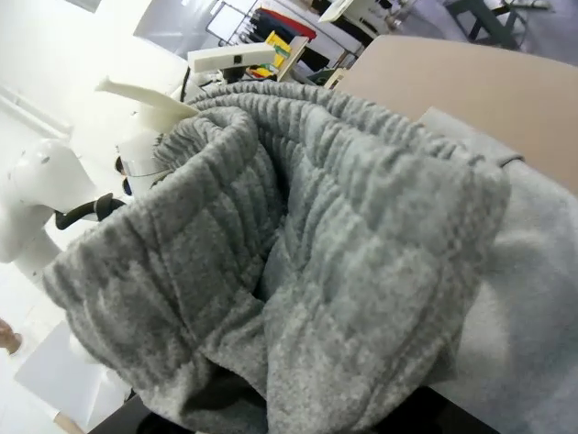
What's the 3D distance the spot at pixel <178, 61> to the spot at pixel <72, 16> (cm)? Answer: 175 centimeters.
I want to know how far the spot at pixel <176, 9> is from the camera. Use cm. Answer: 401 centimeters.
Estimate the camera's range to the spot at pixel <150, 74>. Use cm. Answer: 357 centimeters.
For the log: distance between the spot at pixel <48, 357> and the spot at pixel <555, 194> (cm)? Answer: 124 centimeters.
